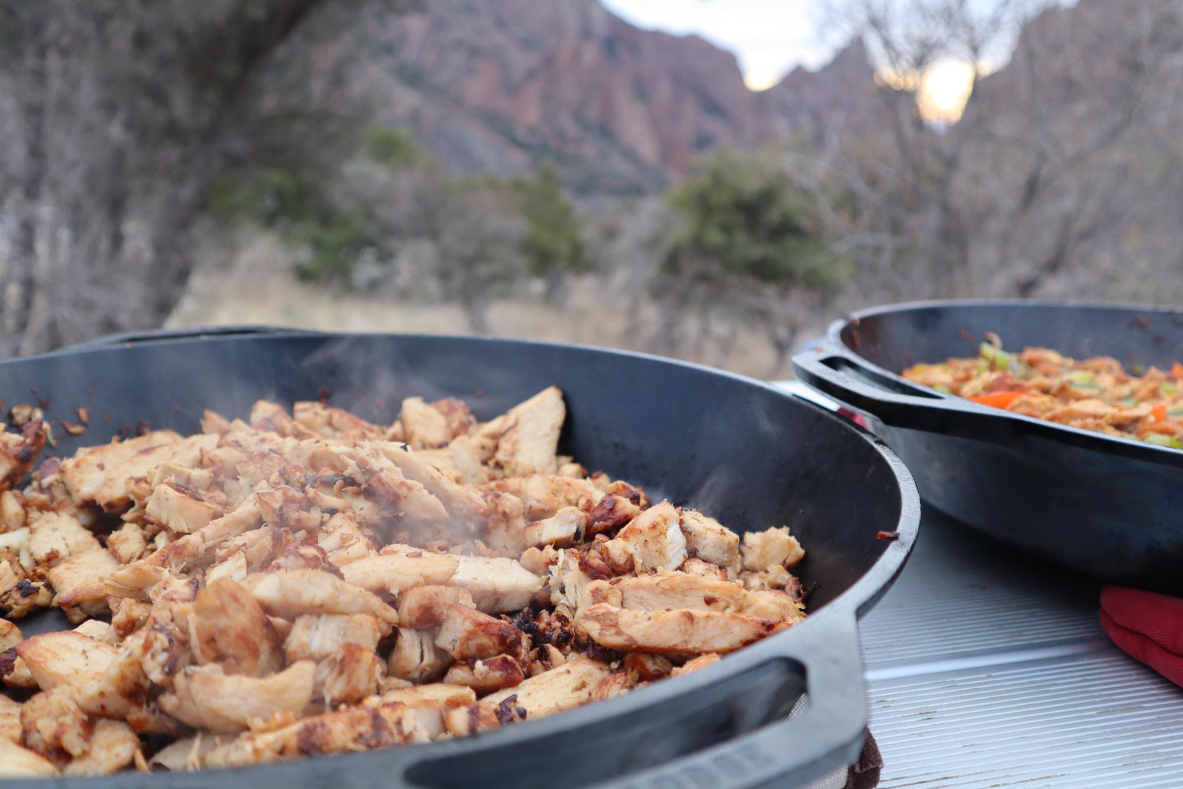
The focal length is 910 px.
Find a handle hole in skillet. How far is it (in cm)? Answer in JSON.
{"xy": [880, 378], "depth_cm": 43.7}
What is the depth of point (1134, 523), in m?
0.364
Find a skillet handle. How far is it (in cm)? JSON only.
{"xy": [174, 335], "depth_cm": 56.0}
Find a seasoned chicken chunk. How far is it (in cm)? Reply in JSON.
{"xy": [322, 737], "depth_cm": 25.8}
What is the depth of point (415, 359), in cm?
58.6
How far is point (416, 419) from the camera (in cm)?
53.0
